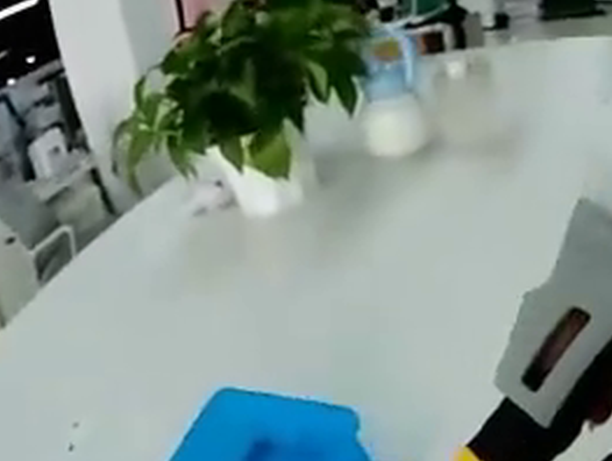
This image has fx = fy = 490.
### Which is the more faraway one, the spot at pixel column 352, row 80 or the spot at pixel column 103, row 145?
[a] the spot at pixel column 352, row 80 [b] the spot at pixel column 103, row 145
b

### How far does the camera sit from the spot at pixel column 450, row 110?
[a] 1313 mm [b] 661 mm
b

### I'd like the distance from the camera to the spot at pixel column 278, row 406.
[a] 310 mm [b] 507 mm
a

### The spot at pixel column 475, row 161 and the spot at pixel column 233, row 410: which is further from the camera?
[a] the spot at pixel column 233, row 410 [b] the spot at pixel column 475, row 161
b

